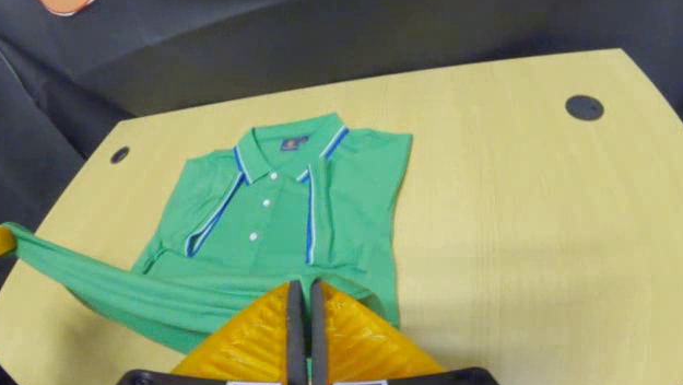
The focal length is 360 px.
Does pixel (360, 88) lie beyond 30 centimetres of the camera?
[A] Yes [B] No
A
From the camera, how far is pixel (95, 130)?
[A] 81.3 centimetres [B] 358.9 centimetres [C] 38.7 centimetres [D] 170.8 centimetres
A
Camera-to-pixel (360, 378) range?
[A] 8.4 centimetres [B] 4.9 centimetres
A
